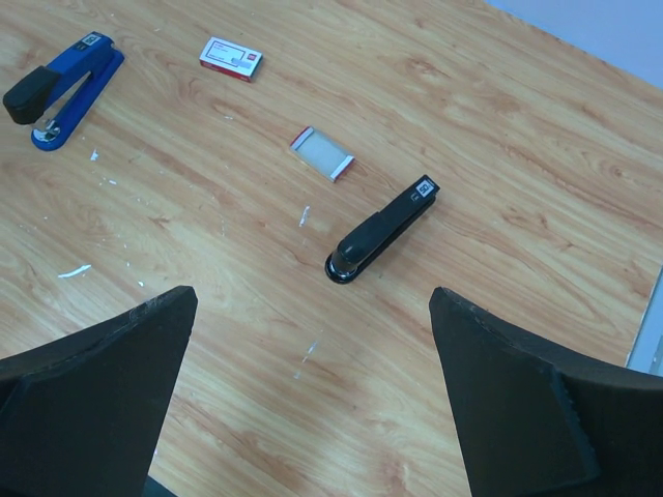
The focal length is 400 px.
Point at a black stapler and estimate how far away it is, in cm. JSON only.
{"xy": [374, 235], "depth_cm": 39.2}
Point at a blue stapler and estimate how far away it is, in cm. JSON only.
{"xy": [93, 56], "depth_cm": 46.2}
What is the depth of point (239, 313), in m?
0.418
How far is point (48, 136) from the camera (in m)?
0.457
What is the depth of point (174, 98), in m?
0.490
